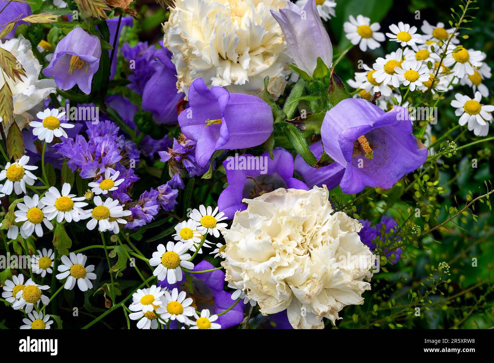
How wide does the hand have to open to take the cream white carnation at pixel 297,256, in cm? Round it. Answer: A gripper closing on the cream white carnation at pixel 297,256 needs an opening of about 7 centimeters.
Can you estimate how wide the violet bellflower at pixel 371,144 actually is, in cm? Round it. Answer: From the image, the width of the violet bellflower at pixel 371,144 is estimated at 4 centimeters.
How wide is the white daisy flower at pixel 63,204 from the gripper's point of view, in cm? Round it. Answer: Measured across, the white daisy flower at pixel 63,204 comes to 2 centimeters.
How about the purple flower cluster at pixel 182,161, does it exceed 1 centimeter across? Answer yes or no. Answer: Yes.
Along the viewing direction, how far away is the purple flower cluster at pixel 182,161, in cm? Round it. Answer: The purple flower cluster at pixel 182,161 lies at roughly 38 centimeters from the camera.
